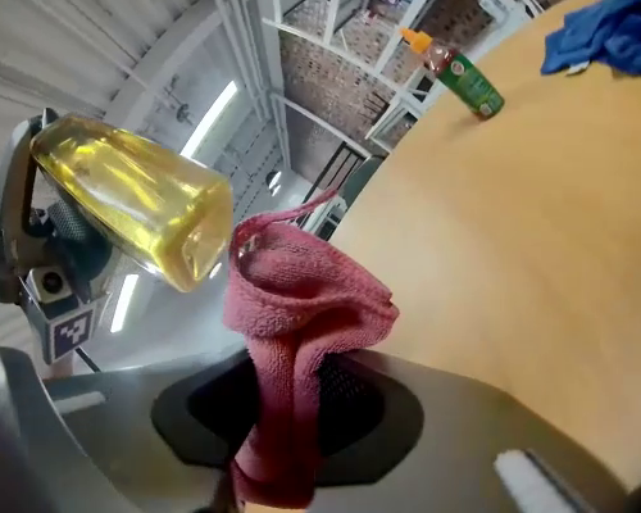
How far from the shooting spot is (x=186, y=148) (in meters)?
1.656

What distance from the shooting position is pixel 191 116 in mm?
1986

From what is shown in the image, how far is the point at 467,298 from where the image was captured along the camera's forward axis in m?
0.141

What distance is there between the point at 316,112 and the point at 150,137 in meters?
2.677

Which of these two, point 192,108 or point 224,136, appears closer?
point 192,108

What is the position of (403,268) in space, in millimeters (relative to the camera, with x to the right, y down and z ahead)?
(107, 16, 245)

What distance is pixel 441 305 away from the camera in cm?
16.1

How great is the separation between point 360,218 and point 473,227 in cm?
37.1

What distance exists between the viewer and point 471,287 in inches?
5.63

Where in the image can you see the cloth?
(301, 295)

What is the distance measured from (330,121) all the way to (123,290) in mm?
4276

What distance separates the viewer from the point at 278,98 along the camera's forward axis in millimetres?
2797

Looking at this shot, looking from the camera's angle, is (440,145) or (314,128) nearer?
(440,145)

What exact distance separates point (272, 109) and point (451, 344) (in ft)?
15.017

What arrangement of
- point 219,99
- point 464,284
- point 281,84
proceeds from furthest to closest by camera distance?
point 281,84
point 219,99
point 464,284

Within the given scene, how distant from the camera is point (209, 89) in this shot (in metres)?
1.901

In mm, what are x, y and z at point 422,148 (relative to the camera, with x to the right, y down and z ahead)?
(241, -245, 391)

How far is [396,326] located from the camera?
0.641 ft
